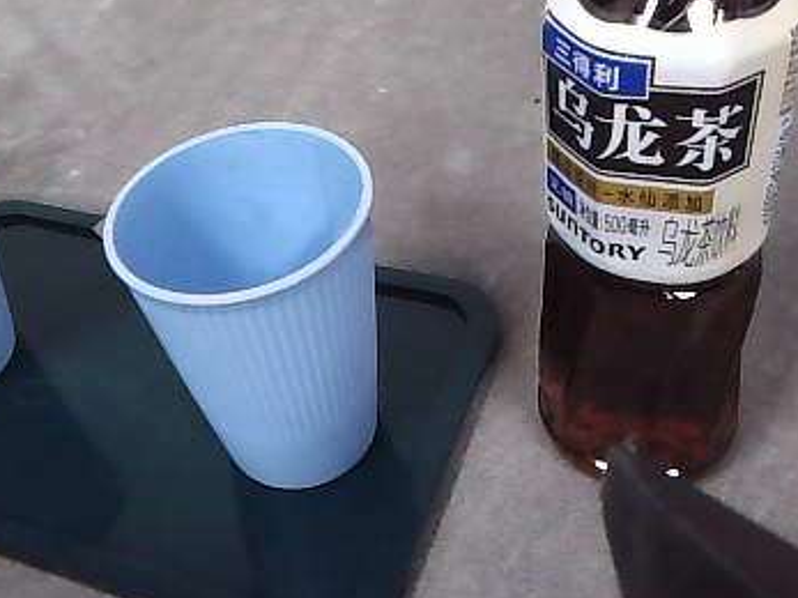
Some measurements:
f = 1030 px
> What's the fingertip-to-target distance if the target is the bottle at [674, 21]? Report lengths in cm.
14.9 centimetres.
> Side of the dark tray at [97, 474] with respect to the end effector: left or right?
Left.
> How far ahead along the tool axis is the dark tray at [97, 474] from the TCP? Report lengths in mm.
215 millimetres.
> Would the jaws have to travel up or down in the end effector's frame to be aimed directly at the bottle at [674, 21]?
Up.
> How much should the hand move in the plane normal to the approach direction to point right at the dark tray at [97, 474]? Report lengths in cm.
Left: 6.8 centimetres and down: 14.5 centimetres.
